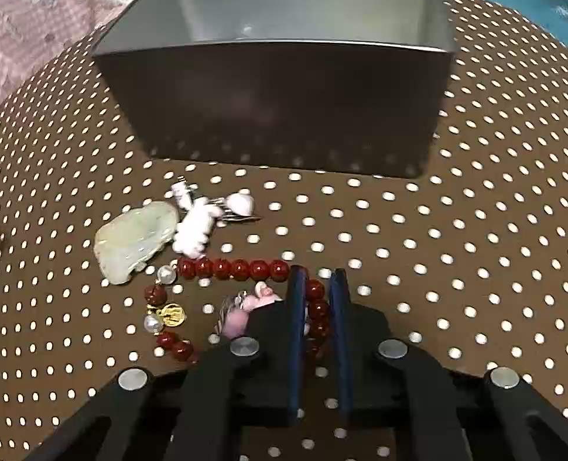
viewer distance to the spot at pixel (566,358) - 11 centimeters
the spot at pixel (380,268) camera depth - 14 centimeters
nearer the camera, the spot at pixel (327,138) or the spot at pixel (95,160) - the spot at pixel (327,138)
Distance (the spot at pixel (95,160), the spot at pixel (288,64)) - 14 centimeters
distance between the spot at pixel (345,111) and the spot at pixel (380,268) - 6 centimeters
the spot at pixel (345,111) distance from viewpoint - 13 centimeters
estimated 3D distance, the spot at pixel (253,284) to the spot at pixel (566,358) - 13 centimeters
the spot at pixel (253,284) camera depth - 14 centimeters
